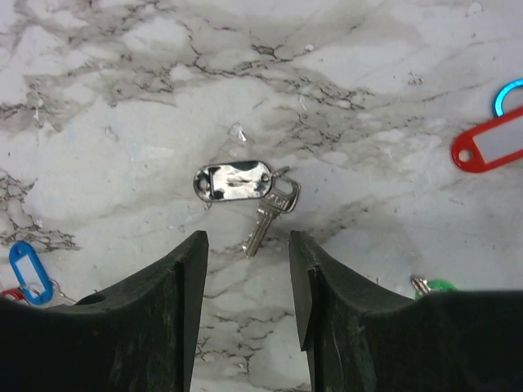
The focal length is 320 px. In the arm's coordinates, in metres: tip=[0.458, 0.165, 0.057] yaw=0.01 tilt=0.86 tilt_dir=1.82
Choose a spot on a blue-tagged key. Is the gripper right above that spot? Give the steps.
Blue-tagged key: at (31, 275)
Spot straight below the gripper: (267, 225)
Offset right in the image: about -0.175 m
Offset up in the image: about -0.042 m
Image right, in the arm's axes = (cos(yaw), sin(yaw)) = (cos(0.01), sin(0.01)) = (1.000, 0.010)
Image up, in the arm's axes = (-sin(yaw), cos(yaw)) = (-0.010, 1.000)
Move = offset right * image right + offset up * image up = -0.175 * (1.000, 0.010) + (-0.042) * (-0.010, 1.000) = (-0.175, -0.044) m
New position = tip + move = (0.458, 0.165) + (-0.175, -0.044) = (0.283, 0.121) m
Distance to move = sqrt((-0.175)^2 + (-0.044)^2) = 0.180 m
Lined up (within 0.02 m)? 0.180 >= 0.02, so no
